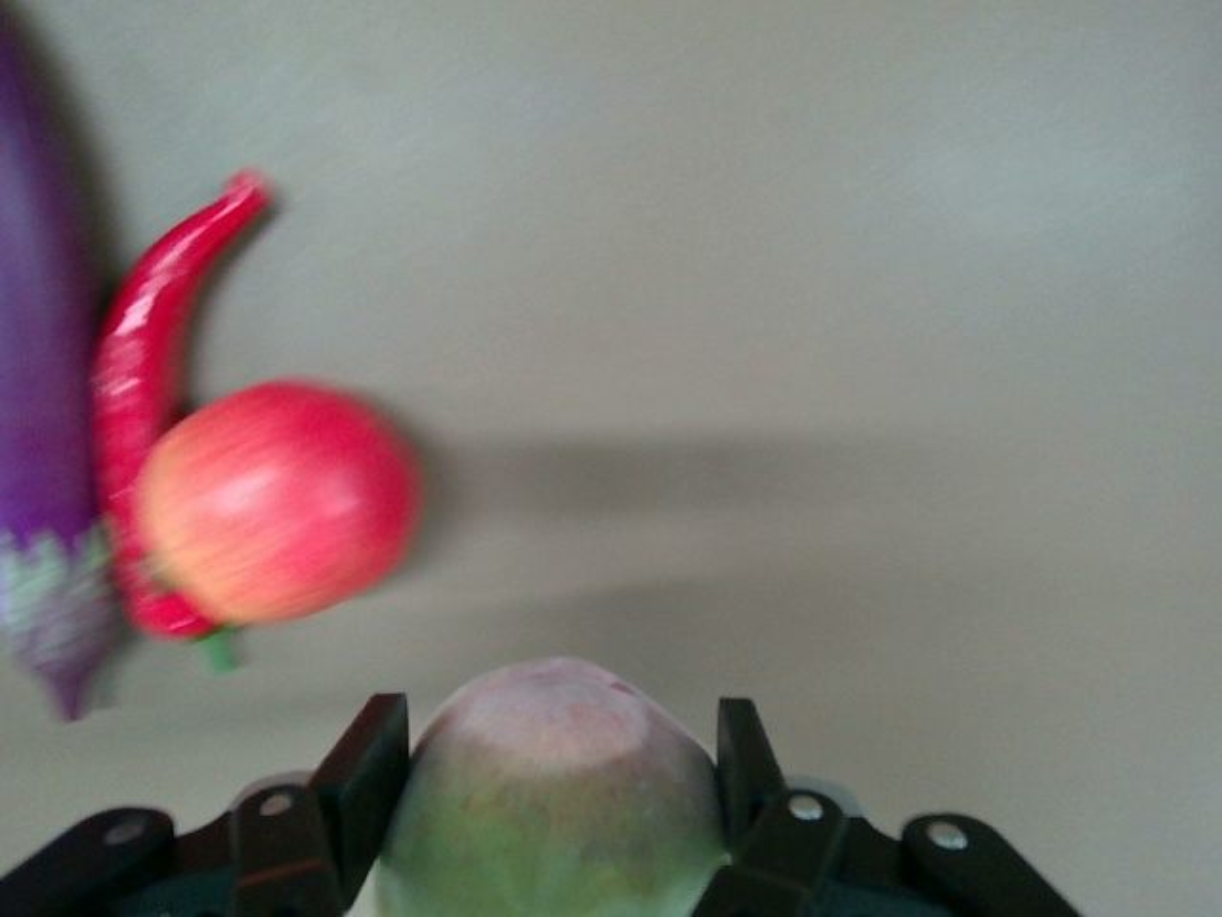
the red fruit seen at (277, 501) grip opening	7.9 cm.
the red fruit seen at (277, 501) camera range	20.8 cm.
